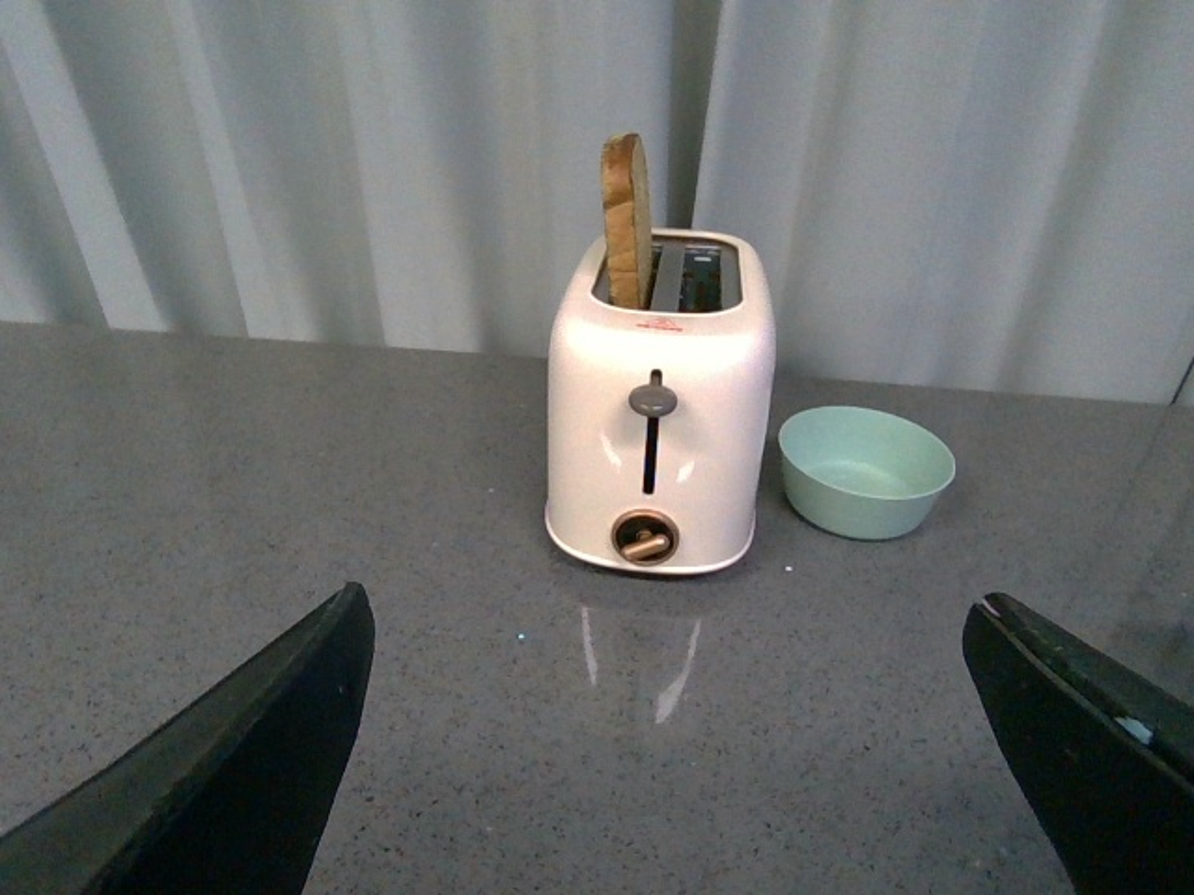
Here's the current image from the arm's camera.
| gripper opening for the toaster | 12.0 cm |
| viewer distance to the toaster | 37.4 cm |
